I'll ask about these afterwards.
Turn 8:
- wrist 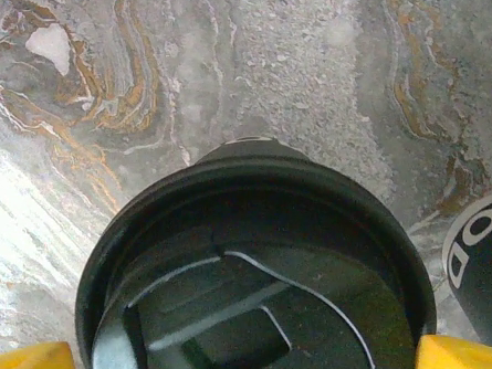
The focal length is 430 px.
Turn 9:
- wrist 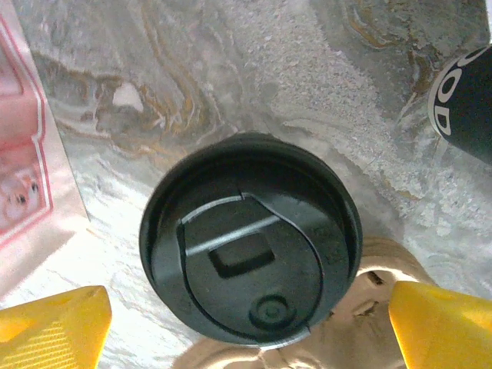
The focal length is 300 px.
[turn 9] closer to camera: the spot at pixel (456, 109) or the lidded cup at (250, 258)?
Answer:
Should be the lidded cup at (250, 258).
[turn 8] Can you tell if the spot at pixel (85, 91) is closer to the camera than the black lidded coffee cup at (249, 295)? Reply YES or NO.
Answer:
NO.
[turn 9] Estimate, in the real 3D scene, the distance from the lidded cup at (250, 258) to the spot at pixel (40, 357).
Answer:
I get 6.1 centimeters.
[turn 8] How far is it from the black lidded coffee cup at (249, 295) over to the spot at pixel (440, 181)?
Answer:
Somewhere around 15.2 centimeters.
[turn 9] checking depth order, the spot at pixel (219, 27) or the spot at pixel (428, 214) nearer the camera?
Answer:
The spot at pixel (219, 27) is in front.
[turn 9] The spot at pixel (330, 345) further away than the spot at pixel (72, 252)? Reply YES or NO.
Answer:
NO.
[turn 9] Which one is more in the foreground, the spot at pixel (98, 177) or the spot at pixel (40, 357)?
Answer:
Pretty sure it's the spot at pixel (40, 357).
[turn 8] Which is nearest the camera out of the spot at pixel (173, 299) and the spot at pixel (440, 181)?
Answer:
Going with the spot at pixel (173, 299).
